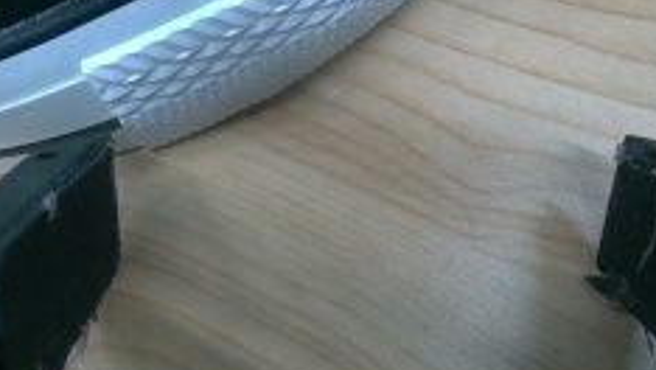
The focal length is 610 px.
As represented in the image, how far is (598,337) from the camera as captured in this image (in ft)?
0.331

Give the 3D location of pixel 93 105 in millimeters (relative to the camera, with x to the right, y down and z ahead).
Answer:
(-33, -11, 83)

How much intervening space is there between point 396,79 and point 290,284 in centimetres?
4.5

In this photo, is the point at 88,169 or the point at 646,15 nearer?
the point at 88,169

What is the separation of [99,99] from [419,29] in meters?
0.068

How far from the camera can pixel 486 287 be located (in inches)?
4.06

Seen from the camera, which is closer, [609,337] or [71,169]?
[71,169]

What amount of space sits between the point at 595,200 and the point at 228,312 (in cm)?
6.7

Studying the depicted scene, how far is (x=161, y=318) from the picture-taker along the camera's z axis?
0.100 meters

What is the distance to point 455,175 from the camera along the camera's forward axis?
11.1 centimetres

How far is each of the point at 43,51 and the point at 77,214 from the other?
24 mm

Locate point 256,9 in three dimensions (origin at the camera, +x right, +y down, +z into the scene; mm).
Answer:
(-10, -25, 85)

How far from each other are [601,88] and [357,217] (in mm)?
55

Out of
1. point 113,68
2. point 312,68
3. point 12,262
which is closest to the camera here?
point 12,262

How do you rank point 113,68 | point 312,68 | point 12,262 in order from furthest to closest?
point 312,68, point 113,68, point 12,262

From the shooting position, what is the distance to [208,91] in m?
0.095

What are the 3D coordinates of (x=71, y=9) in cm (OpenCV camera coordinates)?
(-3.4, -2.3, 7.8)

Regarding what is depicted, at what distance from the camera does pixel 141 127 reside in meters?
0.089

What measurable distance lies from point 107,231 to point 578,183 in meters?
0.080

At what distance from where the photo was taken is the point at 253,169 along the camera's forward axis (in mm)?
110

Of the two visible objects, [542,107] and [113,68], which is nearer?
[113,68]

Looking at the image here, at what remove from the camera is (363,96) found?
0.117 metres

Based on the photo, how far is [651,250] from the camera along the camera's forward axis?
0.084 meters
